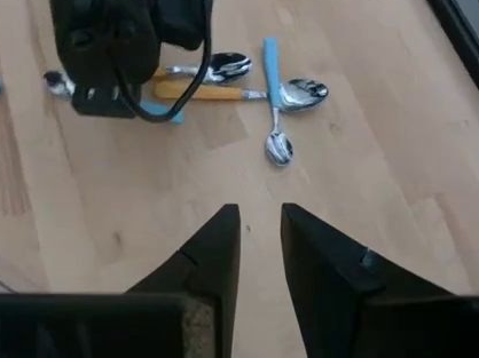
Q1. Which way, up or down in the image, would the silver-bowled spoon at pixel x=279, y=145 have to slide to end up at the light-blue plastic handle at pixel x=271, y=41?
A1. up

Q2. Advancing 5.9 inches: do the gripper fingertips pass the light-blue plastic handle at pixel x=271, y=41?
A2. nope

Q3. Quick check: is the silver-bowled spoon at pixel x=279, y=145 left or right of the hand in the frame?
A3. right

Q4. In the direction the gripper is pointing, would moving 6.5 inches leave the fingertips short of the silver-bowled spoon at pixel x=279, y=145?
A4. yep

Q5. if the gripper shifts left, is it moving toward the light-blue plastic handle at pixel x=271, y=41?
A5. nope

